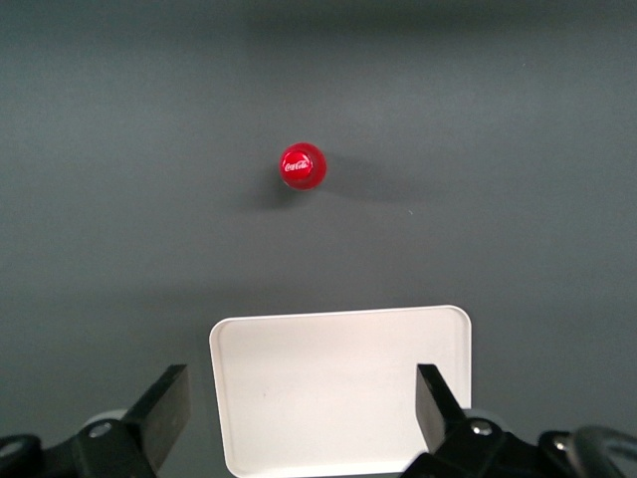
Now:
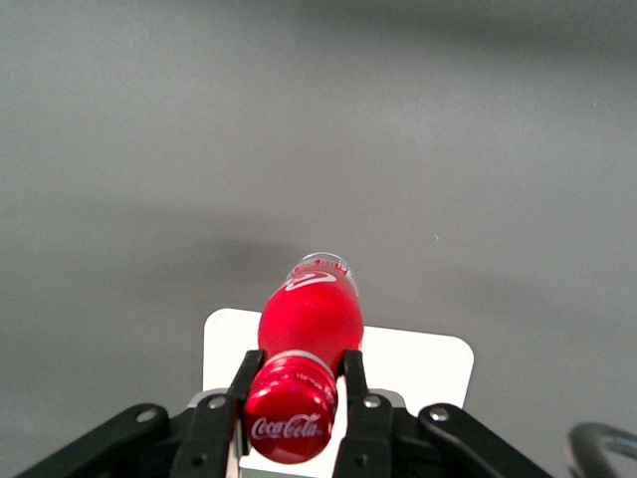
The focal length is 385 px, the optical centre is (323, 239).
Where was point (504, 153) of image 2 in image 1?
[454, 123]
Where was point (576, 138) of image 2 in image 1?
[516, 98]
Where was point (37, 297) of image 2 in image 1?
[47, 341]
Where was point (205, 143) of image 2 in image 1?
[183, 165]
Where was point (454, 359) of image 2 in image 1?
[453, 326]
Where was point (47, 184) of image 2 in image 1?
[44, 230]
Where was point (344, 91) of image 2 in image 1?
[300, 95]
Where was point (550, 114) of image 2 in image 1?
[487, 80]
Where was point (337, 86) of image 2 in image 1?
[293, 91]
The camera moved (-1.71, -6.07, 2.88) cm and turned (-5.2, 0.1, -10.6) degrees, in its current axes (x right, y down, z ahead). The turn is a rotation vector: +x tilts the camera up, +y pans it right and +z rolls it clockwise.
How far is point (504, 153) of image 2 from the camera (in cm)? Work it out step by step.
Match in image 1: (454, 123)
Lens distortion: small
Corrected for the turn = (454, 123) rotated by (5.2, -0.1, 10.6) degrees = (480, 111)
Parallax in y = 111 - 153 = -42 px
Pixels from centre = 111 - 239 = -128 px
Depth = (focal length * move down - pixels from centre * move ahead) / parallax = (385 * (-6.07) - (-128) * 2.88) / (-42) = (-2336.95 - (-368.64)) / (-42) = -1968.31 / (-42) = 46.9 cm
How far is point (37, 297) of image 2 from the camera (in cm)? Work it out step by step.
Match in image 1: (47, 341)
Lens distortion: small
Corrected for the turn = (47, 341) rotated by (5.2, -0.1, 10.6) degrees = (39, 253)
Parallax in y = 253 - 297 = -44 px
Pixels from centre = 253 - 239 = 14 px
Depth = (focal length * move down - pixels from centre * move ahead) / parallax = (385 * (-6.07) - 14 * 2.88) / (-44) = (-2336.95 - 40.32) / (-44) = -2377.27 / (-44) = 54.0 cm
